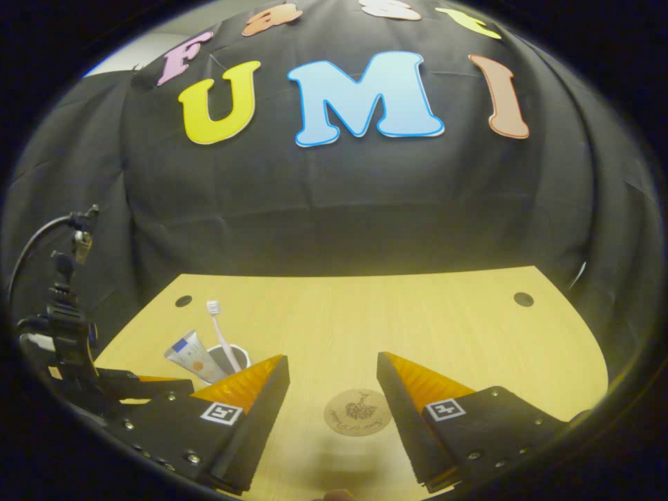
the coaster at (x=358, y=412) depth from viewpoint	22 centimeters.
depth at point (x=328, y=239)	59 centimeters.
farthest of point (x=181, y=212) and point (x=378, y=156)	Point (x=181, y=212).
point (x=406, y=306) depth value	42 centimeters.
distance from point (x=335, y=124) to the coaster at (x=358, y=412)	63 centimeters.
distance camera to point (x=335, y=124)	46 centimeters.
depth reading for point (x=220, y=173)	56 centimeters.
